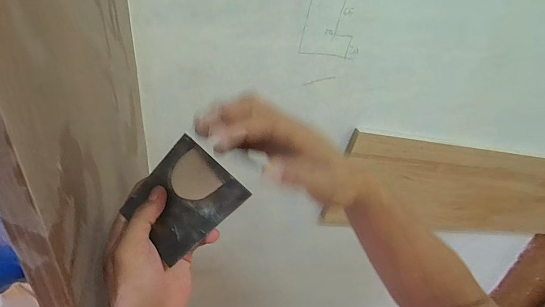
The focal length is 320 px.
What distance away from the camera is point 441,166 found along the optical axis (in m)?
0.653

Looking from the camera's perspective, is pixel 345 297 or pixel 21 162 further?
pixel 345 297

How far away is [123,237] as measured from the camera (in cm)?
27.2

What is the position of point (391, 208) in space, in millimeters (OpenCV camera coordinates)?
(128, 59, 338)

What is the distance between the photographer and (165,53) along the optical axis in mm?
467

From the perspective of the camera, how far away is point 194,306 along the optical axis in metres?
0.823

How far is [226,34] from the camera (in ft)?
1.542

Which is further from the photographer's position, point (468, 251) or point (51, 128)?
point (468, 251)

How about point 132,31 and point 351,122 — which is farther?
point 351,122

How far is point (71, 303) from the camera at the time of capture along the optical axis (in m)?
0.243

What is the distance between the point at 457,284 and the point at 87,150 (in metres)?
0.414

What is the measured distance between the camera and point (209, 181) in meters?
0.303

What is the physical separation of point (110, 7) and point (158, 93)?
0.153 metres

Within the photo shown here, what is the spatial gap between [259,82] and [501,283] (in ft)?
3.375

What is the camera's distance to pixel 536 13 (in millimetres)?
562

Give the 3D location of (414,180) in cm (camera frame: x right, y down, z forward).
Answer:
(30.1, 5.6, 66.7)

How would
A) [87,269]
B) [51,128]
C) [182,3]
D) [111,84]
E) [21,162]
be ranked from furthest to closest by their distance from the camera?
[182,3], [111,84], [87,269], [51,128], [21,162]

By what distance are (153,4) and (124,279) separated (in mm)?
357

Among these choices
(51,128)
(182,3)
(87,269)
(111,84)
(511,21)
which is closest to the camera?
(51,128)

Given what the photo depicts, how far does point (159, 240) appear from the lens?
0.961 feet

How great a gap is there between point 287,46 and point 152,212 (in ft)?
1.091

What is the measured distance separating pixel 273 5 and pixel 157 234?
0.354 metres

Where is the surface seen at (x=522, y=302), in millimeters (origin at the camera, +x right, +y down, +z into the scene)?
(833, 497, 1053)
